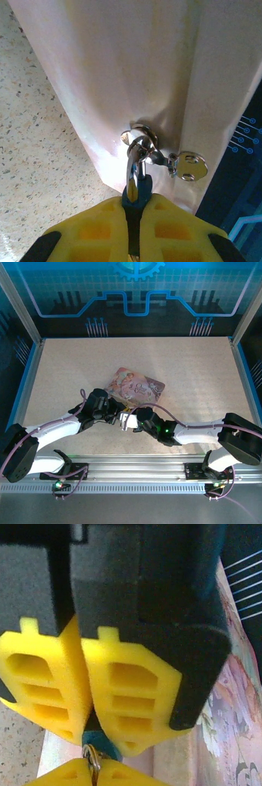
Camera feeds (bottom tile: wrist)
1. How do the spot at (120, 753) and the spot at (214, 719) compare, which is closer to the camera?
the spot at (120, 753)
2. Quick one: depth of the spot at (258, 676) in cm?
roughly 57.9 cm
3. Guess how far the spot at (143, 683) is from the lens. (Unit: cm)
roughly 6.4 cm
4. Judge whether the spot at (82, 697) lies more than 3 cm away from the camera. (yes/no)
yes
